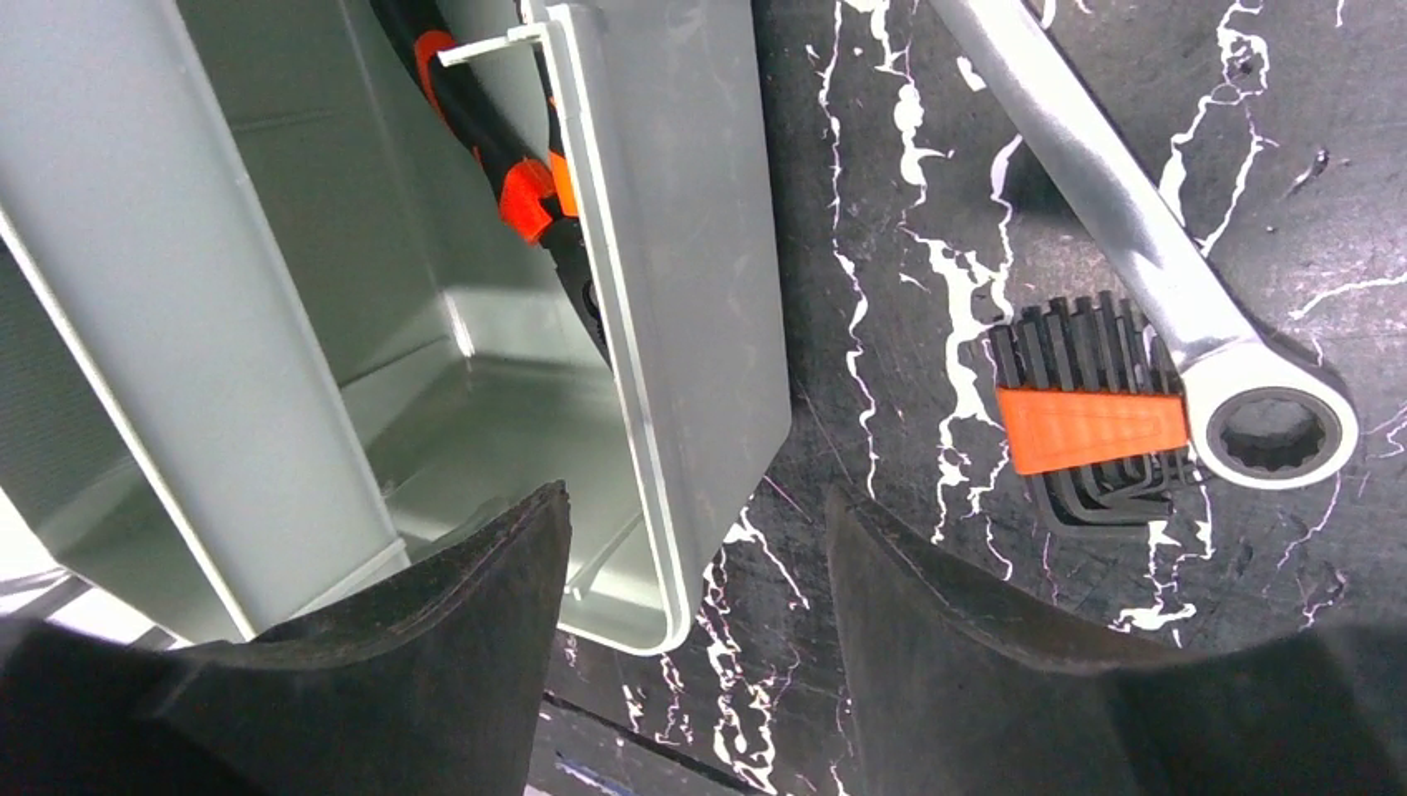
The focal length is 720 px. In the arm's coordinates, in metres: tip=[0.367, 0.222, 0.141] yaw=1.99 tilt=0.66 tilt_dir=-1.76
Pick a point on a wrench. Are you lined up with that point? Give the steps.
Wrench: at (1248, 388)
Where the gripper would land, going straight down: (894, 306)
Offset right in the image ≈ 0.100 m
Offset up in the image ≈ 0.000 m
Image right, in the arm's axes = (cos(yaw), sin(yaw)) = (cos(1.99), sin(1.99)) = (-0.407, 0.913)
Image up, in the arm's axes = (-sin(yaw), cos(yaw)) = (-0.913, -0.407)
Move = offset right * image right + offset up * image up = 0.100 * (-0.407, 0.913) + 0.000 * (-0.913, -0.407) = (-0.041, 0.091) m
Goal = tip + move = (0.367, 0.222) + (-0.041, 0.091) = (0.326, 0.313) m
Length of the move = sqrt((-0.041)^2 + 0.091^2) = 0.100 m
Lined up (within 0.02 m)? 0.100 >= 0.02, so no
